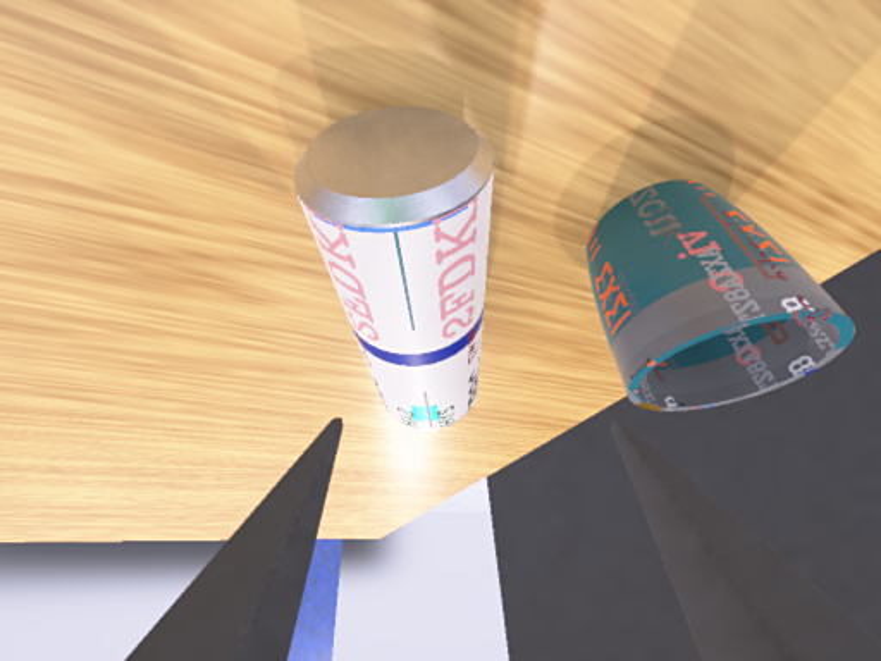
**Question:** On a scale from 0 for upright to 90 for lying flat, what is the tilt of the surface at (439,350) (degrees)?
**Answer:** Around 72 degrees

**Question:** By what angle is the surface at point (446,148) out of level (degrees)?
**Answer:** Around 90 degrees

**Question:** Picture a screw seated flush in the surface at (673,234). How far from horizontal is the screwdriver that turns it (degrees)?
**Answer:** Around 4 degrees

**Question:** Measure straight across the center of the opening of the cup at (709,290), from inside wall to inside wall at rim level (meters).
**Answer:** Around 0.06 m

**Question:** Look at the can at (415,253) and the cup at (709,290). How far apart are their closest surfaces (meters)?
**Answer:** Around 0.04 m

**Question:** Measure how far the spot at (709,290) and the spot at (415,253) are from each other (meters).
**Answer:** Around 0.08 m

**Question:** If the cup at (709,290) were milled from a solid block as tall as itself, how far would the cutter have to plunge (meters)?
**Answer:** Around 0.06 m

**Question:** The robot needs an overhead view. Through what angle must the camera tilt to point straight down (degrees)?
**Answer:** Around 54 degrees

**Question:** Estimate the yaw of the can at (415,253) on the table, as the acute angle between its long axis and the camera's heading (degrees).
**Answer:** Around 1 degree

